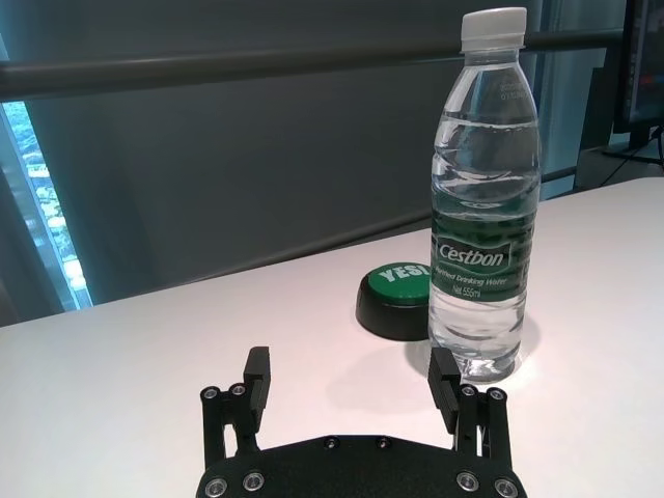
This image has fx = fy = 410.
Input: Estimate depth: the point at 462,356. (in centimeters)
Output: 27.1 centimeters.
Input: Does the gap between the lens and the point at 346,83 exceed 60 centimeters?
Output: Yes.
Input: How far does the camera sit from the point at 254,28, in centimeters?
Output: 81.1 centimeters.
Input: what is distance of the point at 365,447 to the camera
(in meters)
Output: 0.106 meters.
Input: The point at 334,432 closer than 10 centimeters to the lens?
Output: No.
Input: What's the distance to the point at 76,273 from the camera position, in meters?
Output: 0.819 meters.
